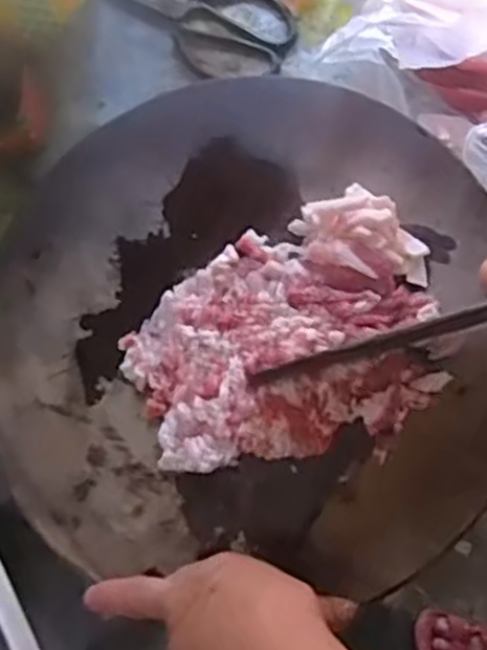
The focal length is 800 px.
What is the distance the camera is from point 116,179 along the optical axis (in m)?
0.581

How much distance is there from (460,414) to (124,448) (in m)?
0.224

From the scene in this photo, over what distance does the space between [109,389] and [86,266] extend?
0.089 metres

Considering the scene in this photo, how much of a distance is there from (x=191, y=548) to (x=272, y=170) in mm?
264

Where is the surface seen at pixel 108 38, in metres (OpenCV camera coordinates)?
(-0.115, -0.244, 0.668)

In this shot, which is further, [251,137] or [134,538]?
[251,137]

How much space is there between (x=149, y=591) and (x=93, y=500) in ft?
0.257

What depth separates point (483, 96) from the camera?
0.603 metres

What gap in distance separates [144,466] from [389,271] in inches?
8.17

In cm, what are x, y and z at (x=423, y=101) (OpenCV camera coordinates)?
(14.6, -18.1, 62.6)

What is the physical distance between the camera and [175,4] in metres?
0.665

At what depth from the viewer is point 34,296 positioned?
1.856 feet

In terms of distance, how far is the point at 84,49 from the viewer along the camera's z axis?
66.9 cm

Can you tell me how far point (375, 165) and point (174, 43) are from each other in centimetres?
21.7

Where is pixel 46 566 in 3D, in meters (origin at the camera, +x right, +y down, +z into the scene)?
(-0.137, 0.167, 0.581)

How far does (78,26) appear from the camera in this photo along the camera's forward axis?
0.674 meters

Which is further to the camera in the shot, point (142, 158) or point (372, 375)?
point (142, 158)

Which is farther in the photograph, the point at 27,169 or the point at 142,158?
the point at 27,169

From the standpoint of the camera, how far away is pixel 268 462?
1.726 ft

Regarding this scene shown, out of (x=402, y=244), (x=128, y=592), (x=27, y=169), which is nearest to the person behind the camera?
(x=128, y=592)

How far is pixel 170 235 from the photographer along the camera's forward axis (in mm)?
571

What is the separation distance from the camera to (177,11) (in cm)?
66.2

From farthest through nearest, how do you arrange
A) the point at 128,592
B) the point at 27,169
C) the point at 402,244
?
the point at 27,169, the point at 402,244, the point at 128,592
